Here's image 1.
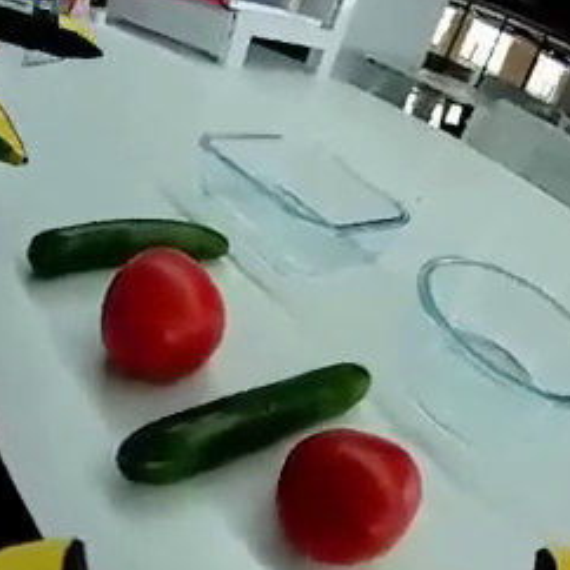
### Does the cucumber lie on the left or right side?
left

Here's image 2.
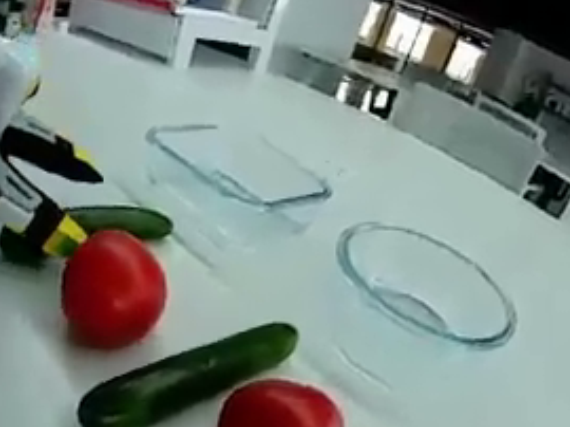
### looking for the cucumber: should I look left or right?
left

